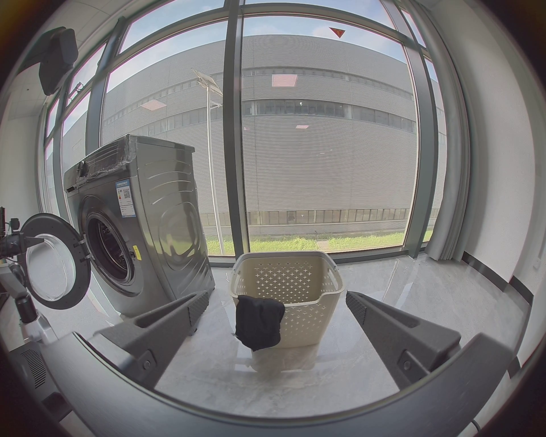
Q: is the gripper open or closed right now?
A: Open
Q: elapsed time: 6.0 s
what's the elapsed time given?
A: 6.0 s
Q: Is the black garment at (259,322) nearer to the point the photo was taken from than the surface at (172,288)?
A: yes
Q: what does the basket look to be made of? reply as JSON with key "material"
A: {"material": "plastic"}
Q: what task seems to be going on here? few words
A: Loading or unloading laundry
